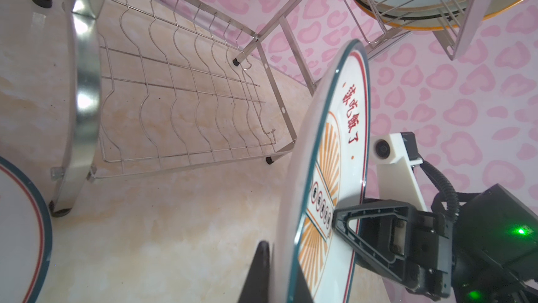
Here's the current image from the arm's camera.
Horizontally, the dish rack @ x=213, y=104 is offset from the gripper to the left.
The gripper's remaining advance to be level with the dish rack @ x=213, y=104 is 31 cm.
